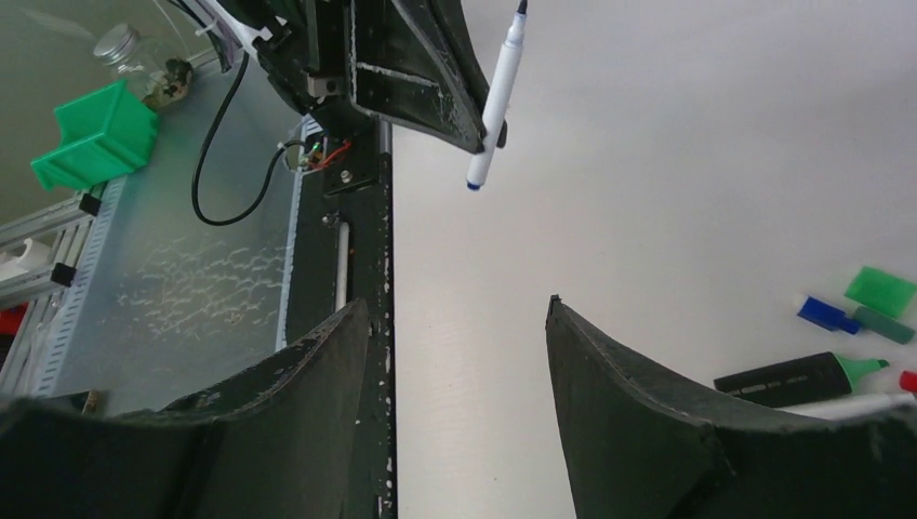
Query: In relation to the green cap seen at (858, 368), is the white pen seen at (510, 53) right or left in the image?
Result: left
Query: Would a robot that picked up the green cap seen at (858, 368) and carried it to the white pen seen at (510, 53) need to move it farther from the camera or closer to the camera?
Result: closer
